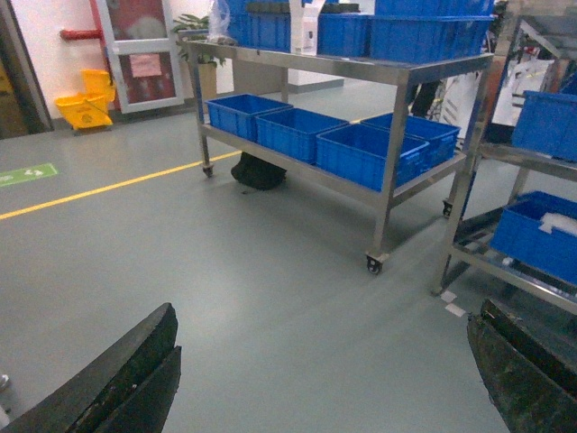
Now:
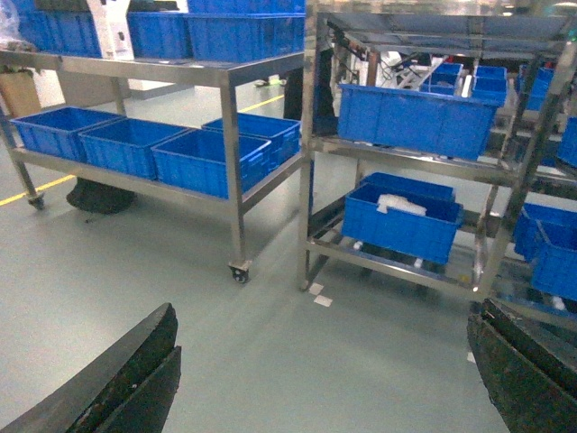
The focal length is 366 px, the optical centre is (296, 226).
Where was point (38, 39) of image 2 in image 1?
[239, 36]
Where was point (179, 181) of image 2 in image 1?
[335, 169]
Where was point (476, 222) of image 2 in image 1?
out of view
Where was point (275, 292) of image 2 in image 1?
[406, 290]
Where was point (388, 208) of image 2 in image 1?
[553, 228]
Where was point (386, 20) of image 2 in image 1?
out of view
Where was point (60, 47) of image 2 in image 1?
[255, 43]
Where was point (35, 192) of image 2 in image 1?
[209, 162]
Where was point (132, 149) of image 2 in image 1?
[299, 134]
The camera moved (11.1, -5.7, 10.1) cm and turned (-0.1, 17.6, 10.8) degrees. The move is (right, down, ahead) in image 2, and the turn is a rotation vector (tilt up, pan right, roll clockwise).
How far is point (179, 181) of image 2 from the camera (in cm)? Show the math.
Match in image 1: (335, 169)
Lens distortion: small
Corrected for the turn = (335, 169) rotated by (0.1, -17.6, -10.8) degrees = (210, 172)
Shift in x = 210 - 179 = 31 px
Pixels from centre = 210 - 296 = -86 px
Depth = (focal length * move right - pixels from centre * move ahead) / shift = (366 * 11.1 - (-86) * 10.1) / 31 = (4062.6 - (-868.6)) / 31 = 4931.2 / 31 = 159.1 cm
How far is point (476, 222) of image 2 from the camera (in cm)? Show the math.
Match in image 1: out of view, so can't triangulate
Estimated depth ≈ 180.0 cm
